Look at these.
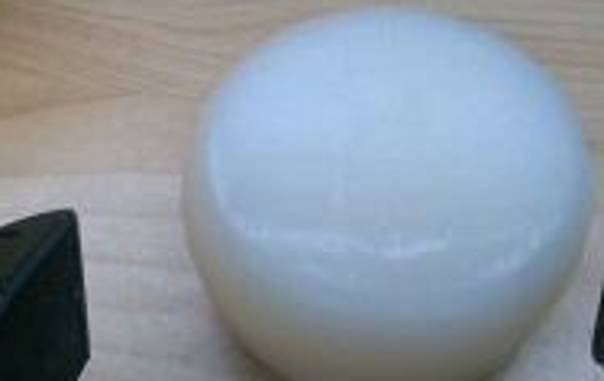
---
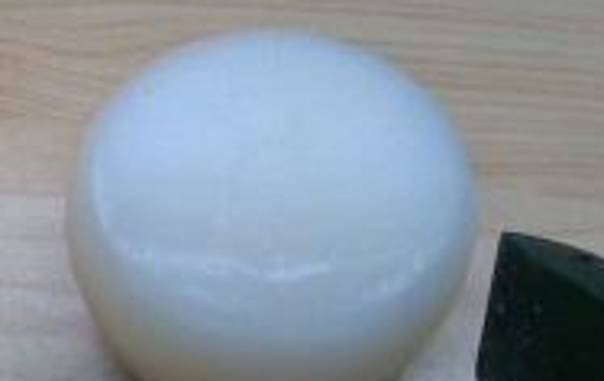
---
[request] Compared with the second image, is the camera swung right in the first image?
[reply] no
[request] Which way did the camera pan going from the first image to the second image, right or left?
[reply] right
